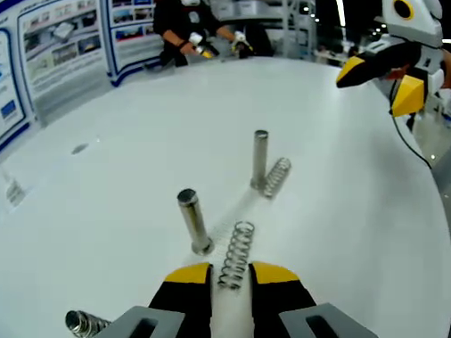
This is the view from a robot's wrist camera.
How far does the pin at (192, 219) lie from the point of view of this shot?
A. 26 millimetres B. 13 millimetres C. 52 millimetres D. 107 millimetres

D

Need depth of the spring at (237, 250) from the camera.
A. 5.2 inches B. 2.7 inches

A

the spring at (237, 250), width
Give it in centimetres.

1.6 centimetres

